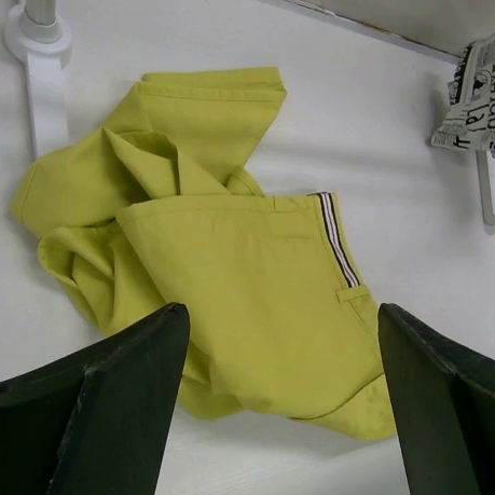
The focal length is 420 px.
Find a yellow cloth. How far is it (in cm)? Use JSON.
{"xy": [148, 215], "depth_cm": 37.0}
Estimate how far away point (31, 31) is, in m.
0.399
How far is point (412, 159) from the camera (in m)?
0.675
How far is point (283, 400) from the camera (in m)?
0.384
